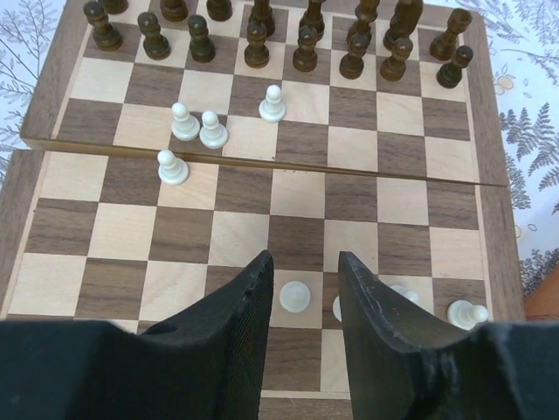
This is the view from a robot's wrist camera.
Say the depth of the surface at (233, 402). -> 7.3 cm
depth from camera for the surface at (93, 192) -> 21.1 cm
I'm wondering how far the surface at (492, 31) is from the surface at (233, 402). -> 34.5 cm
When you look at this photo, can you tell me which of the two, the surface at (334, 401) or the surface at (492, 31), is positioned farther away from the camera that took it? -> the surface at (492, 31)
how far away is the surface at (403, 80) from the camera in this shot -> 24.6 cm
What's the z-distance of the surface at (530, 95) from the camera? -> 28.0 cm
